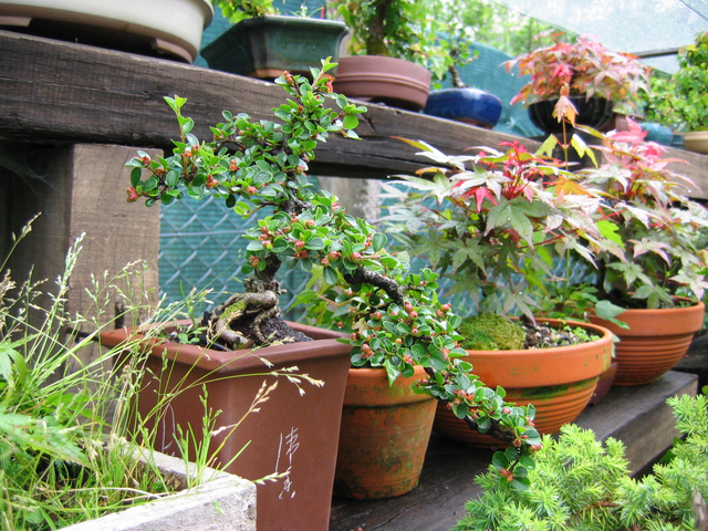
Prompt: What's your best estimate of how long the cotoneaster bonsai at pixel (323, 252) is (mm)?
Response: 491 mm

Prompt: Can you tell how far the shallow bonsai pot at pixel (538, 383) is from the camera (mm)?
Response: 939 mm

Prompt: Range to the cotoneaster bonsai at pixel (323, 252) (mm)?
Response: 688 mm

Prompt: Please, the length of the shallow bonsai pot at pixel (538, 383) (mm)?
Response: 241 mm

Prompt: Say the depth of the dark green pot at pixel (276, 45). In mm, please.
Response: 1030 mm

